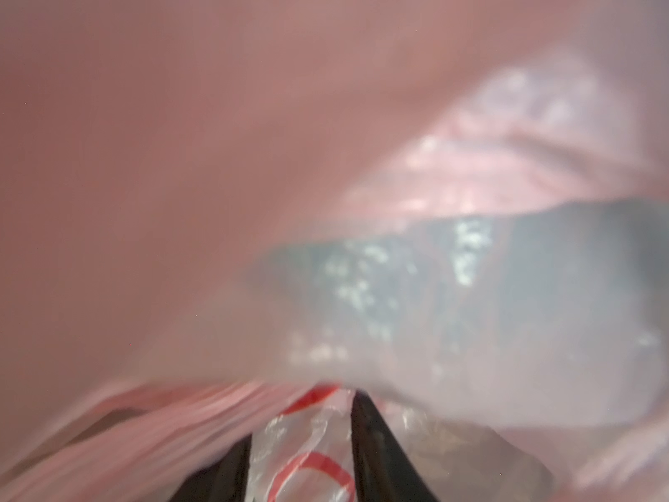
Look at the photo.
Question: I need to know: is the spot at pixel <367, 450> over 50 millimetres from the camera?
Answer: Yes

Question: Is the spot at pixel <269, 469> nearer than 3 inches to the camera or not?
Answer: No

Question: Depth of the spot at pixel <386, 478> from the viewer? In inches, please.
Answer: The spot at pixel <386, 478> sits 2.5 inches from the camera.

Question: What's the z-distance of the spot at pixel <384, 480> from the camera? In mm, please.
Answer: The range from the camera to the spot at pixel <384, 480> is 63 millimetres.

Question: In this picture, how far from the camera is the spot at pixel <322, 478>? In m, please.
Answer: From where the picture was taken, the spot at pixel <322, 478> is about 0.143 metres away.

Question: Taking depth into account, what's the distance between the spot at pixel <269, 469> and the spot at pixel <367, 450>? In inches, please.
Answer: Straight-line distance, the spot at pixel <269, 469> to the spot at pixel <367, 450>: 3.7 inches.

